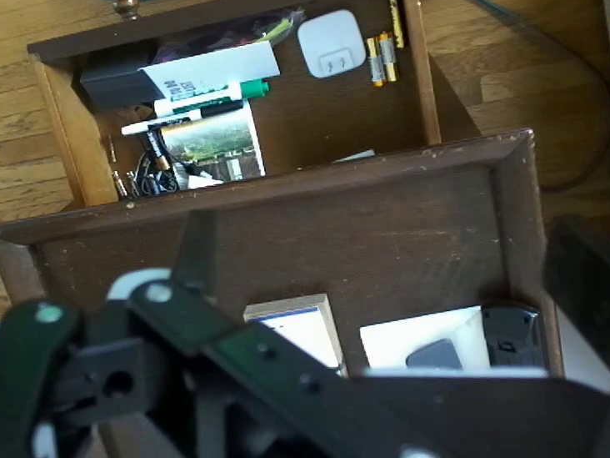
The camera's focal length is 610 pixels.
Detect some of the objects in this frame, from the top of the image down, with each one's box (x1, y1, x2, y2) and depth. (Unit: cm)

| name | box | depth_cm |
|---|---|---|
| yellow battery | [378, 33, 398, 83] | 59.2 |
| white paper | [142, 41, 280, 98] | 60.8 |
| green marker | [154, 79, 269, 117] | 62.8 |
| landscape photo card | [162, 102, 265, 183] | 66.0 |
| white paper | [360, 306, 490, 370] | 57.9 |

